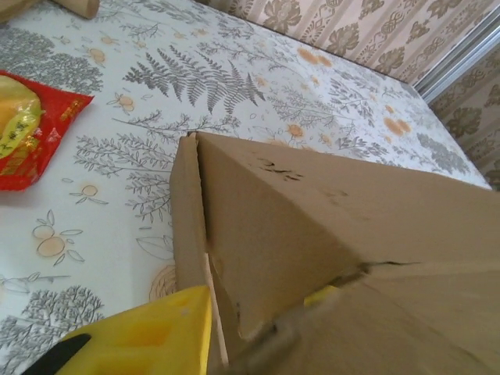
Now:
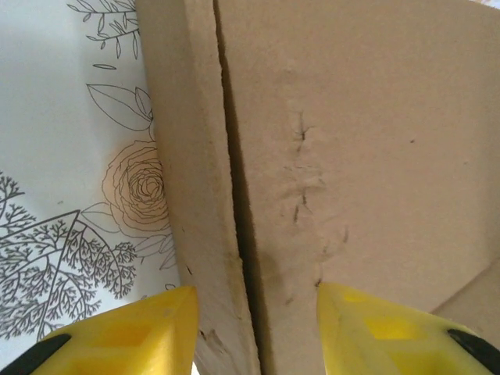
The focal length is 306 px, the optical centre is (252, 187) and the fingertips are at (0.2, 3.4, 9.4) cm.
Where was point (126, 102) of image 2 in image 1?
[159, 244]
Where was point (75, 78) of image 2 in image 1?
[130, 236]
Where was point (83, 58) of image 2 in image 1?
[133, 226]
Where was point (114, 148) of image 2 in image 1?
[154, 271]
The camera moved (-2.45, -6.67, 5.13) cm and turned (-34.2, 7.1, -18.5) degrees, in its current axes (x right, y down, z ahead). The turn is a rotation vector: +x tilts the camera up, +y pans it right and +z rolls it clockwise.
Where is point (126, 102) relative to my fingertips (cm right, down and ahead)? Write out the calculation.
Match in image 1: (159, 244)
Lens distortion: small
Corrected for the turn = (159, 244) rotated by (34.2, -7.1, 18.5) degrees = (120, 7)
Shift in y = 7 - 102 = -95 px
Pixels from centre = 7 - 187 = -180 px
Depth = (focal length * move down - pixels from centre * move ahead) / shift = (306 * (-6.67) - (-180) * 5.13) / (-95) = (-2041.02 - (-923.4)) / (-95) = -1117.62 / (-95) = 11.8 cm
Right of the camera = (x - centre x) * depth / focal length = (126 - 252) * 11.8 / 306 = -4.9 cm
Down from the camera = (y - centre y) * depth / focal length = (102 - 187) * 11.8 / 306 = -3.3 cm
From the fingertips = (right, down, depth) - fingertips = (-4.9, -3.3, 11.8) - (0.2, 3.4, 9.4) = (-5.1, -6.7, 2.4) cm
Between the fingers? no
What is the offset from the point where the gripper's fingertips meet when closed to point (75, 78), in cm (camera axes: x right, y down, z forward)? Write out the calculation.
Match in image 1: (130, 236)
Lens distortion: small
Corrected for the turn = (130, 236) rotated by (34.2, -7.1, 18.5) degrees = (85, -17)
Shift in y = -17 - 78 = -95 px
Pixels from centre = -17 - 187 = -204 px
Depth = (focal length * move down - pixels from centre * move ahead) / shift = (306 * (-6.67) - (-204) * 5.13) / (-95) = (-2041.02 - (-1046.52)) / (-95) = -994.5 / (-95) = 10.5 cm
Right of the camera = (x - centre x) * depth / focal length = (75 - 252) * 10.5 / 306 = -6.1 cm
Down from the camera = (y - centre y) * depth / focal length = (78 - 187) * 10.5 / 306 = -3.7 cm
From the fingertips = (right, down, depth) - fingertips = (-6.1, -3.7, 10.5) - (0.2, 3.4, 9.4) = (-6.3, -7.1, 1.1) cm
Between the fingers? no
